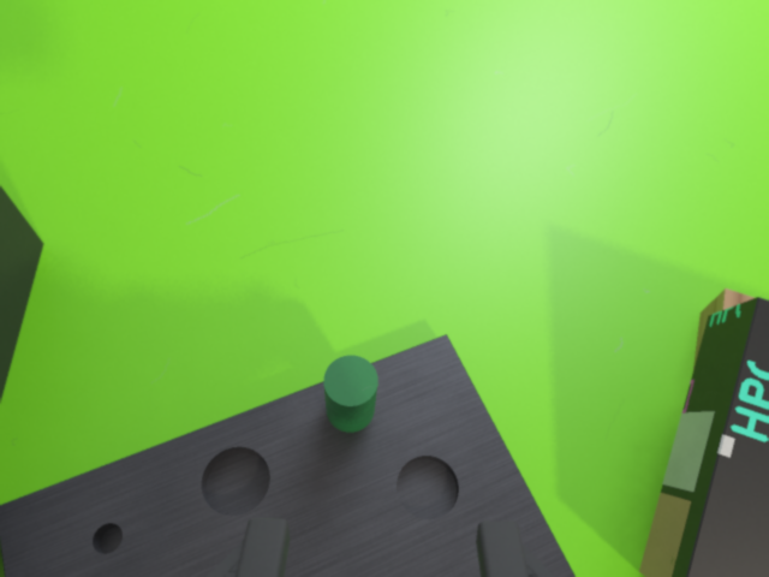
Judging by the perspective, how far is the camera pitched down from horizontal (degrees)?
60
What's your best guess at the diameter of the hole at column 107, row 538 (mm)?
10
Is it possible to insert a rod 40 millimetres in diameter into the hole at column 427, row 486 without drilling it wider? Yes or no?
No.
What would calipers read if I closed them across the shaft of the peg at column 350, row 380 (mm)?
18
